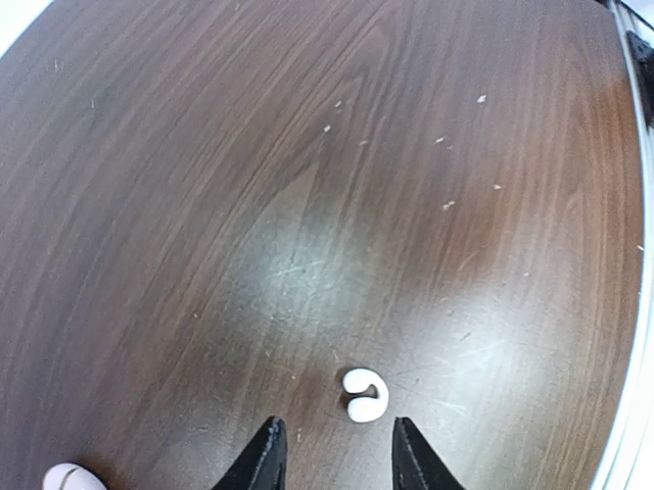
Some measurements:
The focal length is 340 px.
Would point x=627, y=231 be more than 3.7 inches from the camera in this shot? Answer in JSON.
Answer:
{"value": true}
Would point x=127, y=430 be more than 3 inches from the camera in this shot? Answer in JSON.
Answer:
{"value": true}
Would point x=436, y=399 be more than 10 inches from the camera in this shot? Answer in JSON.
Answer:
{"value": false}
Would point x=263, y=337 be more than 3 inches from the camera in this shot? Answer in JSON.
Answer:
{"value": true}
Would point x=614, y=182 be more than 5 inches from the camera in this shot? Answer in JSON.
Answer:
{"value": true}
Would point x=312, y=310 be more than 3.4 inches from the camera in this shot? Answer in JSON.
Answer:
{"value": true}
